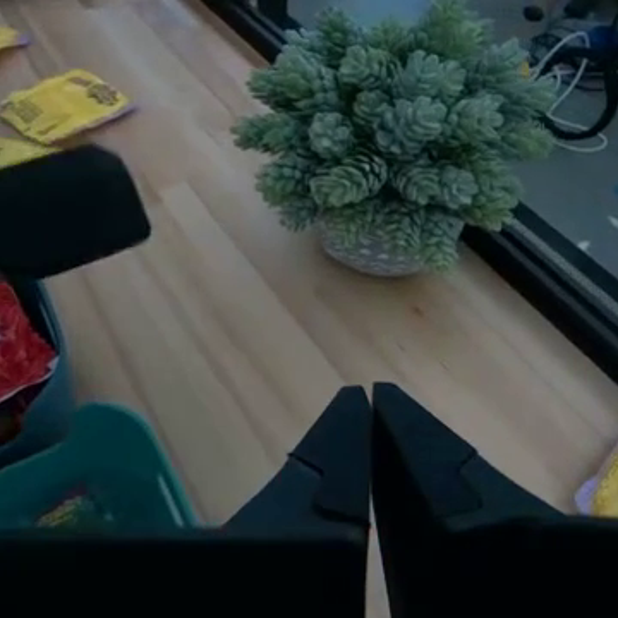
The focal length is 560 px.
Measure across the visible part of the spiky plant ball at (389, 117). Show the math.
Real size ≈ 15.2 cm
Edge pixels: (251, 79), (532, 157)
Size in pixels = sqrt((532 - 251)^2 + (157 - 79)^2) = 292 px
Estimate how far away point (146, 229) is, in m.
0.14
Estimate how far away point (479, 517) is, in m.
0.06
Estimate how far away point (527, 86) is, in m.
0.26
